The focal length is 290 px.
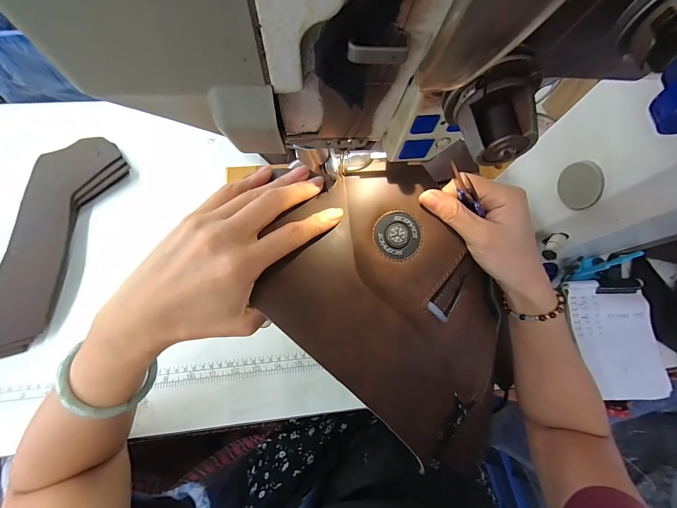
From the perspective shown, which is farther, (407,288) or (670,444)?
(670,444)

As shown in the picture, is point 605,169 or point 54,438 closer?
point 54,438

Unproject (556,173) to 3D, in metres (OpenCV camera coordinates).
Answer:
(0.240, -0.089, 0.313)

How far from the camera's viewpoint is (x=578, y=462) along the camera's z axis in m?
0.26

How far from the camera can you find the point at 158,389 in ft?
1.07

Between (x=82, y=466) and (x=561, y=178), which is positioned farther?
(x=561, y=178)

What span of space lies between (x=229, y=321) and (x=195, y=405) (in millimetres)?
213

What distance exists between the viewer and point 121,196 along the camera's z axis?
437 millimetres

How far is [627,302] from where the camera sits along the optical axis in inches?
14.61

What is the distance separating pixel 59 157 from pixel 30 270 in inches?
6.84

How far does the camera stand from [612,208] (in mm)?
271

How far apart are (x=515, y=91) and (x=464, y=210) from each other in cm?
13.8

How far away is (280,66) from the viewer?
91 millimetres

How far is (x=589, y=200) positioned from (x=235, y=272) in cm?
33.7

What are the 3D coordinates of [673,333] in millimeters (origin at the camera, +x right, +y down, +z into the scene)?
(427, 102, 364)

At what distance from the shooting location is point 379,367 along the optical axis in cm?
20.0

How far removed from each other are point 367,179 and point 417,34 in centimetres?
13.5

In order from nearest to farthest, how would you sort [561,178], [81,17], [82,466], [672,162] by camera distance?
1. [81,17]
2. [672,162]
3. [82,466]
4. [561,178]

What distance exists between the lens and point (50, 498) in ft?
0.73

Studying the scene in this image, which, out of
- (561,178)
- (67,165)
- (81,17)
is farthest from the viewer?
(67,165)

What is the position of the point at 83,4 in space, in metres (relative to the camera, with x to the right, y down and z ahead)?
(-0.077, -0.075, 0.086)

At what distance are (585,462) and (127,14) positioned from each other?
1.411 feet

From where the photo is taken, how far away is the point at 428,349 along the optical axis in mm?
231
